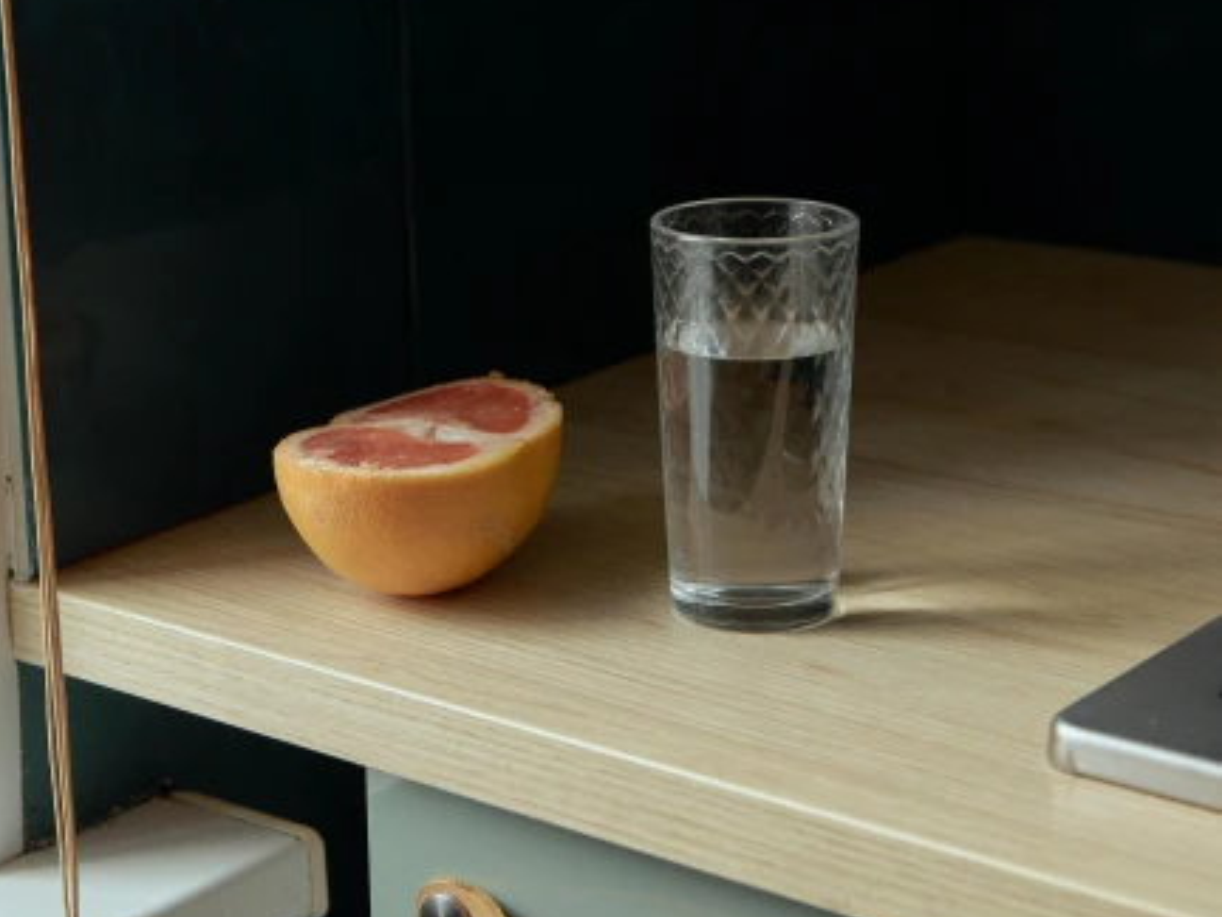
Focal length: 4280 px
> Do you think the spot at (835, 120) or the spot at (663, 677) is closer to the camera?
Looking at the spot at (835, 120) and the spot at (663, 677), what sits nearer the lens is the spot at (663, 677).
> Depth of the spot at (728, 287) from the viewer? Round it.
The camera is separated from the spot at (728, 287) by 145 cm.
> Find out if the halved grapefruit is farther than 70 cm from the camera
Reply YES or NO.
YES
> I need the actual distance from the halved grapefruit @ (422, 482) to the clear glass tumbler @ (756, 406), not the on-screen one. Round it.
The actual distance between the halved grapefruit @ (422, 482) and the clear glass tumbler @ (756, 406) is close to 12 cm.
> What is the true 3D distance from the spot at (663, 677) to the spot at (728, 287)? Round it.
A straight line from the spot at (663, 677) to the spot at (728, 287) would be 14 cm long.
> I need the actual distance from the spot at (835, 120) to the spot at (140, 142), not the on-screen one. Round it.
A string stretched from the spot at (835, 120) to the spot at (140, 142) would measure 45 cm.
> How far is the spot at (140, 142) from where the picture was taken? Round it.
The depth of the spot at (140, 142) is 155 cm.
